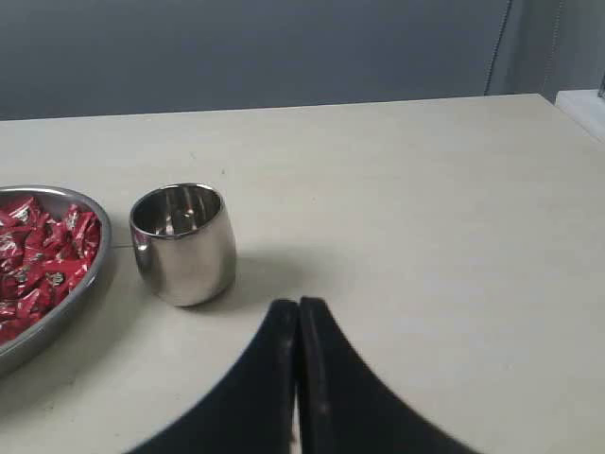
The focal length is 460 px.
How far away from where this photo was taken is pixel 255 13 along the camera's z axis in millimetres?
838

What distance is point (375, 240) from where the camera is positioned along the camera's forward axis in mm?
418

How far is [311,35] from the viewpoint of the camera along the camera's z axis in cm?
86.8

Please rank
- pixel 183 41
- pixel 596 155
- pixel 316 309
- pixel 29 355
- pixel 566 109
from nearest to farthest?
1. pixel 316 309
2. pixel 29 355
3. pixel 596 155
4. pixel 566 109
5. pixel 183 41

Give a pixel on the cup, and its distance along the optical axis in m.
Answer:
(184, 246), 0.316 m

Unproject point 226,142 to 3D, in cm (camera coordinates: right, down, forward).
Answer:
(-9.4, -8.1, 58.5)

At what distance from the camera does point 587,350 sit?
317mm

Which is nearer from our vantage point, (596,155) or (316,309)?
(316,309)

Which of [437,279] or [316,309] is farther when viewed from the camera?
[437,279]

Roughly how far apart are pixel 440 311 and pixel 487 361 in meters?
0.049

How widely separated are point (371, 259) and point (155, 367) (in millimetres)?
189

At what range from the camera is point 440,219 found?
0.439 meters

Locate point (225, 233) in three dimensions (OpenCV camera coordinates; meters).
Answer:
(-0.055, 0.019, 0.337)

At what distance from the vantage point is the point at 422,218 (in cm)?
44.3

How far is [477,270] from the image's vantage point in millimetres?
383

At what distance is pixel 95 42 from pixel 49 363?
2.236 feet

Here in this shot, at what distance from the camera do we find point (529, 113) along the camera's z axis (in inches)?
24.33

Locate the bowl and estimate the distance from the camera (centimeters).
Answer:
(57, 326), 31.9 centimeters

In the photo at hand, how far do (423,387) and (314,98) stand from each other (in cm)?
72.3
